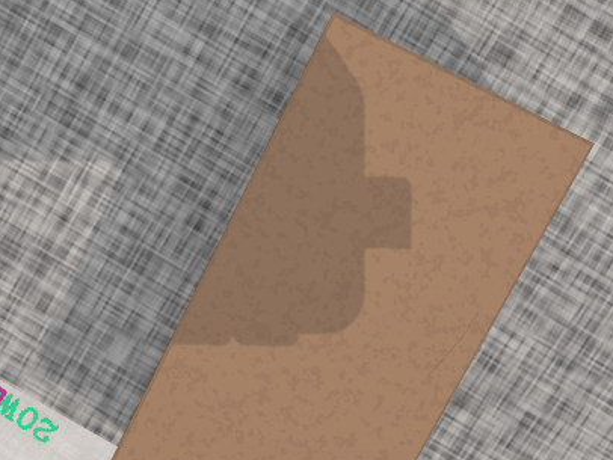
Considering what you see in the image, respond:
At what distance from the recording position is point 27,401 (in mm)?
310

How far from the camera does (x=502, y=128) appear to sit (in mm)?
207

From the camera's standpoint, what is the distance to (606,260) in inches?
11.78

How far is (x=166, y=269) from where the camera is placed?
30.0 cm

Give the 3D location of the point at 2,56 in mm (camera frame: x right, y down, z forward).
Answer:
(-92, -53, 289)

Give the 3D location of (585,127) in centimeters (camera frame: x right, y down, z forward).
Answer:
(8.3, -3.1, 29.2)

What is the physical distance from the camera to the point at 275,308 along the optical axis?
0.702 ft

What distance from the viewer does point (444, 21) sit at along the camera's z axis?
0.287 metres

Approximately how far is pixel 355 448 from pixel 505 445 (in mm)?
106

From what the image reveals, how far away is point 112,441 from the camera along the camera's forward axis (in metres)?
0.311

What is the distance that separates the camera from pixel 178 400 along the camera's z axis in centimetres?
21.8
